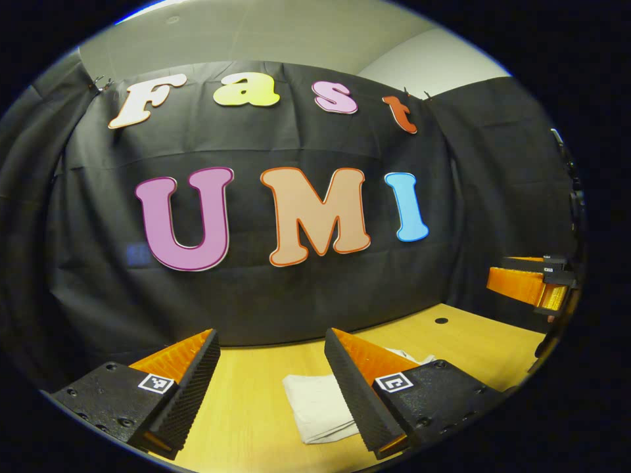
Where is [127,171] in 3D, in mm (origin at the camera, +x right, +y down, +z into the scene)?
(-560, -242, 421)

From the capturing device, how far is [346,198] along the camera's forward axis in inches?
25.46

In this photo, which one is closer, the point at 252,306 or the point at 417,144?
the point at 252,306

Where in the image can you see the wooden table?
(248, 407)

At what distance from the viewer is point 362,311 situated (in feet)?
2.215

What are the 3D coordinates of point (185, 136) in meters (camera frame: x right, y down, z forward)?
(-0.383, -0.362, 0.493)

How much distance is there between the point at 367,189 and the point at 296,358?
0.646 metres

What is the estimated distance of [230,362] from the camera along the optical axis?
48.5 cm

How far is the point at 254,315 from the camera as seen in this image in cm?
57.4

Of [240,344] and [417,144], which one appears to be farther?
[417,144]

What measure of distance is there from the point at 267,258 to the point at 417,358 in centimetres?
54.2

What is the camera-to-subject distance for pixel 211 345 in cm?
10.4

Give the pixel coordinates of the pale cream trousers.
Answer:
[319,404]

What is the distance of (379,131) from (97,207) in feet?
3.481

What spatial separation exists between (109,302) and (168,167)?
53.6 centimetres

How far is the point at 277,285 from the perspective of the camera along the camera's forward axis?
1.913 ft

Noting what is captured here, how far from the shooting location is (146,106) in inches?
16.79

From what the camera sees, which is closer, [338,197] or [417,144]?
[338,197]

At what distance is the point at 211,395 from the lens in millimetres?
315
